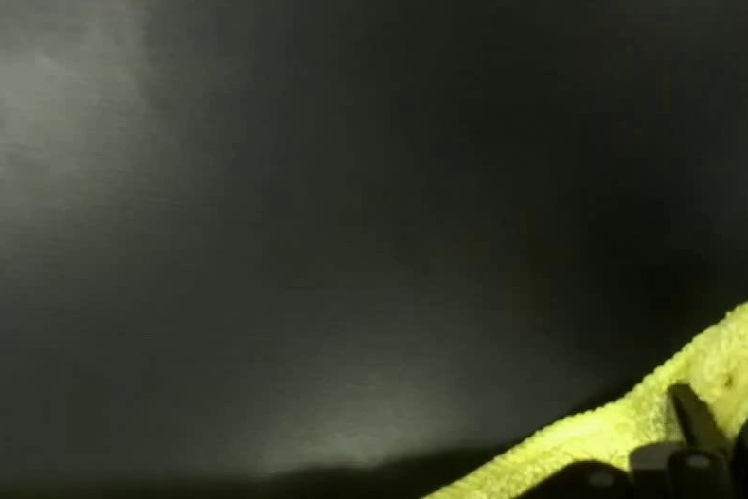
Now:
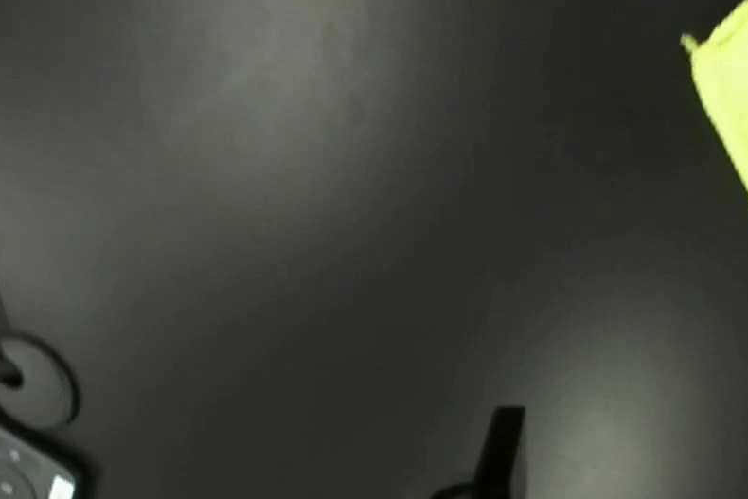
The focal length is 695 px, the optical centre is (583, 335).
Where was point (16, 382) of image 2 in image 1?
out of view
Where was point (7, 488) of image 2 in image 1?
out of view
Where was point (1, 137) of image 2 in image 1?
out of view
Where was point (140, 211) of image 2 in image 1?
out of view
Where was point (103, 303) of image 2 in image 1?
out of view
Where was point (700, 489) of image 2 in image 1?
out of view
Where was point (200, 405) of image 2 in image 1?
out of view
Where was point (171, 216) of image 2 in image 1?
out of view
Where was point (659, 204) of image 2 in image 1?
out of view
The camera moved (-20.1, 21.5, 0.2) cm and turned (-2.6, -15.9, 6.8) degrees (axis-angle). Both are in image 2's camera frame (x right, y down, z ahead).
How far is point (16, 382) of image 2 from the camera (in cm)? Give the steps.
Same point in image 1: out of view, so can't triangulate
Depth ≈ 39.8 cm
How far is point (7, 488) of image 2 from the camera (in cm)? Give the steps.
Same point in image 1: out of view, so can't triangulate
Depth ≈ 41.5 cm
